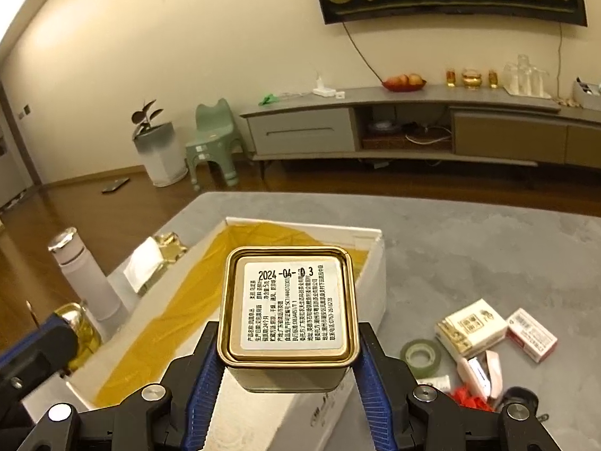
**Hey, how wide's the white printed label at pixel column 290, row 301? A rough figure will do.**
~3cm

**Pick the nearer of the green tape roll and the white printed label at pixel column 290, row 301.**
the white printed label

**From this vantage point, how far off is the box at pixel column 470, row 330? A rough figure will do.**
~31cm

